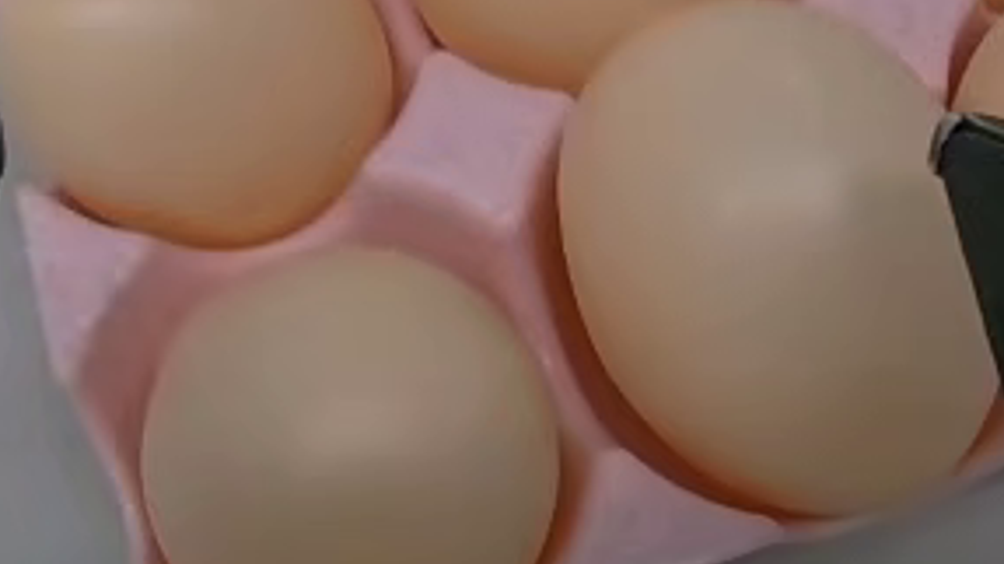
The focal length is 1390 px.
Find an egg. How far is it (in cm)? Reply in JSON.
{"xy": [764, 250], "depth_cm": 12.4}
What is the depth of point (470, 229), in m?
0.14
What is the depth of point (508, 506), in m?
0.12
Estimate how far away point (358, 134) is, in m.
0.15
